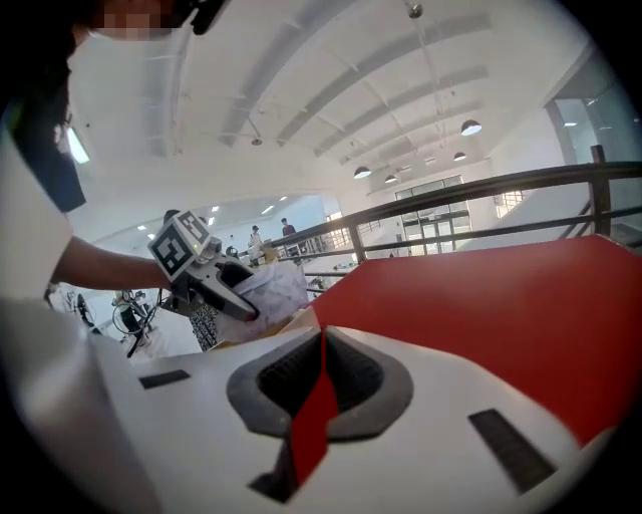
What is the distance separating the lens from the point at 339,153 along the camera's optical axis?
17.270 ft

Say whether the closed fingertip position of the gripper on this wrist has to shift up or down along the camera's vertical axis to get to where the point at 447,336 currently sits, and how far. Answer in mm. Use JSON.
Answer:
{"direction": "down", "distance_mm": 111}

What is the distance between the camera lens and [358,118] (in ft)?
11.655

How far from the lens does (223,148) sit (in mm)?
2862

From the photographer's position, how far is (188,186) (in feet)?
8.061

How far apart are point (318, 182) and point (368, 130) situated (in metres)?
2.503

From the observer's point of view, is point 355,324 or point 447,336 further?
point 355,324

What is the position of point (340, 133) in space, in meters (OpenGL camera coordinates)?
(0.590, 3.855, -4.109)

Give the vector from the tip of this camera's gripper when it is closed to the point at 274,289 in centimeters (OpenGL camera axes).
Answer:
(-6.5, -0.2, -11.1)

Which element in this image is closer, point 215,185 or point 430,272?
point 430,272

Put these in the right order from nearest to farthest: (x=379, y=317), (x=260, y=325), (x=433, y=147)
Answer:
(x=260, y=325), (x=379, y=317), (x=433, y=147)

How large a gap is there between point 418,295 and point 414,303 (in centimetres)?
4.2

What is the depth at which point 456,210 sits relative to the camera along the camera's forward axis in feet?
18.421

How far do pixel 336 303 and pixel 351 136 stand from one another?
553.0 centimetres

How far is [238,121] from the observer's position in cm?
234.0

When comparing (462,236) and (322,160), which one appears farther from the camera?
(322,160)

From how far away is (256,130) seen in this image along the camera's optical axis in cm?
237.2

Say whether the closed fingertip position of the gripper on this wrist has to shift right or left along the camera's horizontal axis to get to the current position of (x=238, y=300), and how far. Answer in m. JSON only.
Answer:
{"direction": "left", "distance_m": 0.113}

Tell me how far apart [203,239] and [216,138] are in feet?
13.721

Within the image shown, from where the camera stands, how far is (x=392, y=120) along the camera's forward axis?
362.6 cm

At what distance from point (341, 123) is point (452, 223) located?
21.383 ft

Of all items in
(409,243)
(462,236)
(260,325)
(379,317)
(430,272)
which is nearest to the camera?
(260,325)

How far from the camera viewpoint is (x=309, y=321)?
33.8 cm

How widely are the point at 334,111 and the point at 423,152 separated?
4.565 metres

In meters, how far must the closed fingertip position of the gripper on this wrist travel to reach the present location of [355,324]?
0.312

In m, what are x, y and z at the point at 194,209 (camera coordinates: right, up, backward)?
(-2.751, 0.936, -2.617)

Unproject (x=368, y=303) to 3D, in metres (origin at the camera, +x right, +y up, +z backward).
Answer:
(0.145, -0.159, -0.449)
